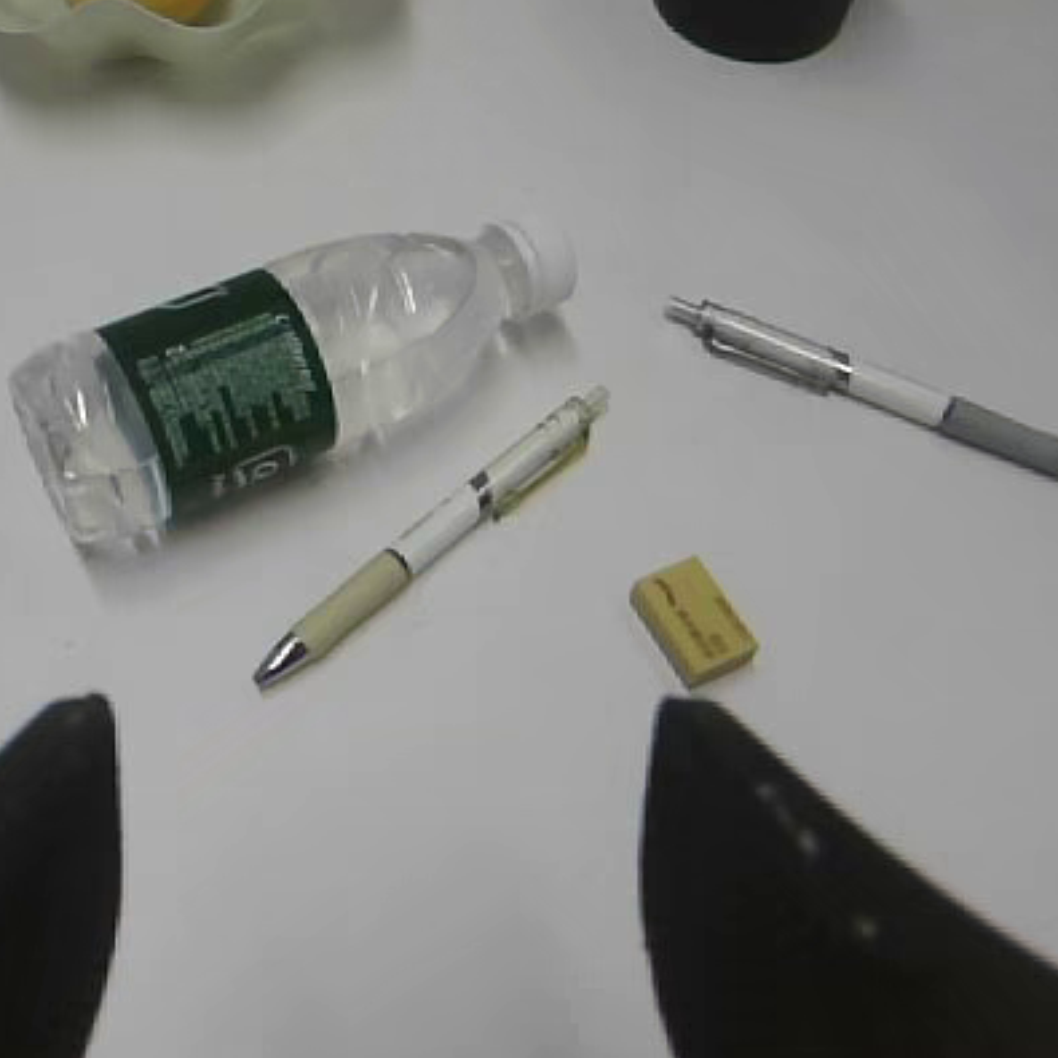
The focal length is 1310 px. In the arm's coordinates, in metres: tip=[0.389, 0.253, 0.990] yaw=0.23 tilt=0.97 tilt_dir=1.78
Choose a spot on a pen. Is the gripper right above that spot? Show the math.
Pen: pixel (435, 539)
Spot straight below the gripper: below the image
Offset right in the image ~ 0.030 m
Offset up in the image ~ 0.158 m
Image right, in the arm's axes = (cos(yaw), sin(yaw)) = (cos(0.23), sin(0.23)) = (0.974, 0.228)
Image up, in the arm's axes = (-sin(yaw), cos(yaw)) = (-0.228, 0.974)
Move = offset right * image right + offset up * image up = 0.030 * (0.974, 0.228) + 0.158 * (-0.228, 0.974) = (-0.007, 0.161) m
New position = tip + move = (0.389, 0.253) + (-0.007, 0.161) = (0.382, 0.414) m
Distance to move = sqrt((-0.007)**2 + 0.161**2) = 0.161 m
Lined up (within 0.02 m)? 0.161 >= 0.02, so no
